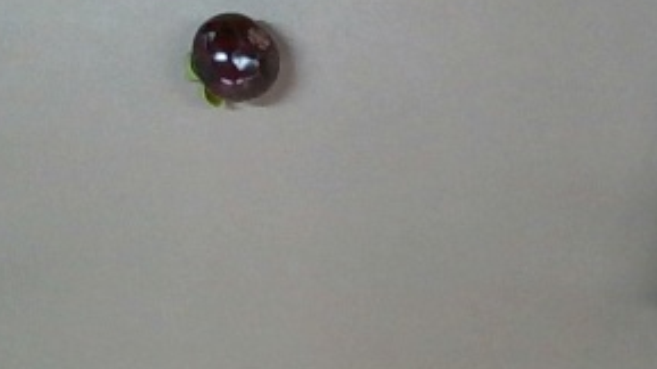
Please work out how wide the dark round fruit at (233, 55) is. The dark round fruit at (233, 55): about 5.7 cm.
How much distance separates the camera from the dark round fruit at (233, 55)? 58.8 cm, roughly.
